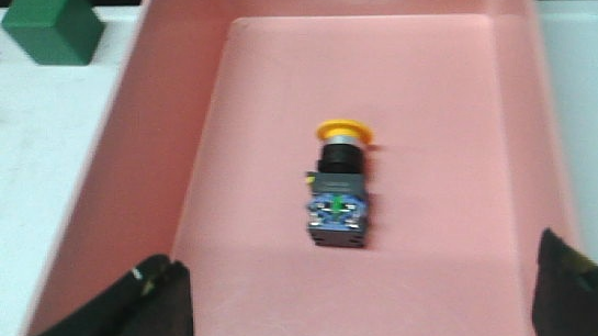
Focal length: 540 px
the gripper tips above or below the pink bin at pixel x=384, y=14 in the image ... Below.
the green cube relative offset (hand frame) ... 23.6 centimeters to the left, 1.3 centimeters up, 33.0 centimeters forward.
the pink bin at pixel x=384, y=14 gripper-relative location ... 2.5 centimeters to the right, 1.2 centimeters up, 35.9 centimeters forward.
